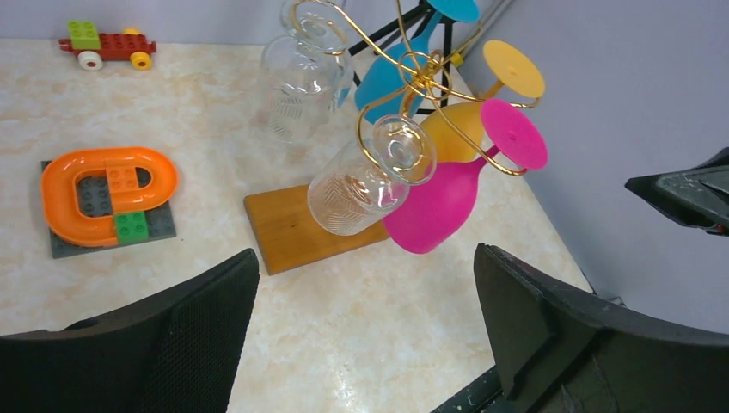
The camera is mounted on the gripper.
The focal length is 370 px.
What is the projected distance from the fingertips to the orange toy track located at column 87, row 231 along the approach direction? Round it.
around 17 cm
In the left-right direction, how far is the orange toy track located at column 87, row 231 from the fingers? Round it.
left 33 cm
